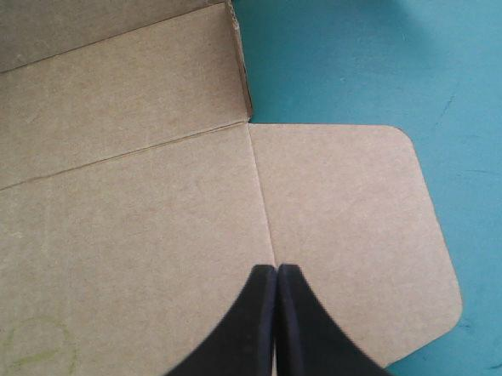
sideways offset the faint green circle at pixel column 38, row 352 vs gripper 14.6 cm to the left.
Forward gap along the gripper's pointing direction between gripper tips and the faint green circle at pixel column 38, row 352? Approximately 10.5 cm.
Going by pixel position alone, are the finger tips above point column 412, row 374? Yes.
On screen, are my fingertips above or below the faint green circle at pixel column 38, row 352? Above.
